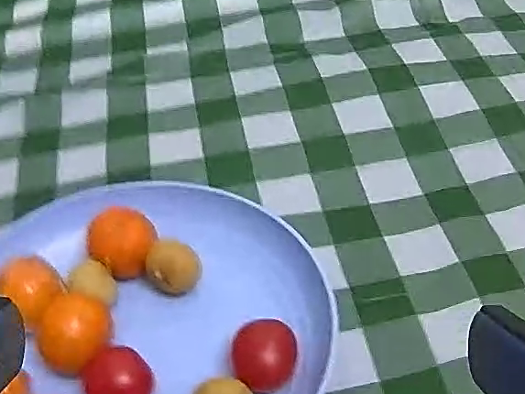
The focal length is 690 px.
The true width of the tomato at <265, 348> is 2.8 cm.
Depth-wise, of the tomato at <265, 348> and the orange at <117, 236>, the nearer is the tomato.
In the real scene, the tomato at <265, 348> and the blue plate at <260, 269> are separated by 6.3 cm, point to point.
